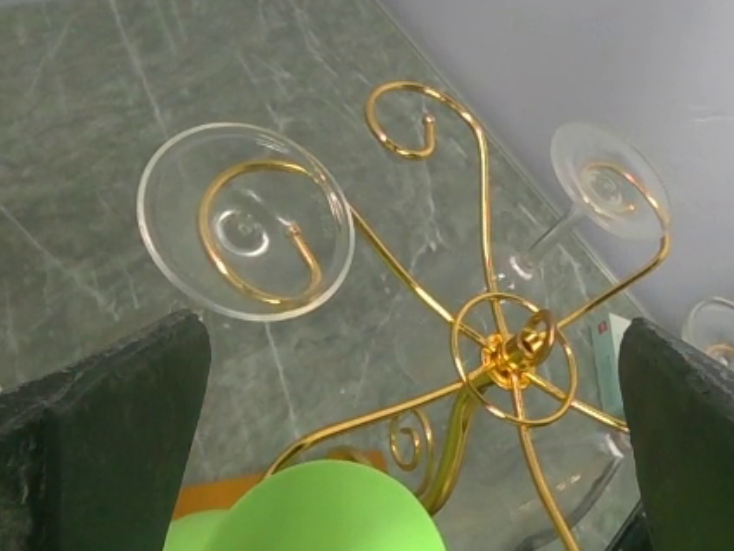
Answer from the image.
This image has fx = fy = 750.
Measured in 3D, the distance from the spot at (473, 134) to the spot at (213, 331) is 432 millimeters.
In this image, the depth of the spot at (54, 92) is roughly 658 millimeters.
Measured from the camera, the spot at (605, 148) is 355 millimeters away.
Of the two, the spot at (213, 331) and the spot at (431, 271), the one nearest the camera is the spot at (213, 331).
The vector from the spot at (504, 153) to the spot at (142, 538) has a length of 825 millimeters.
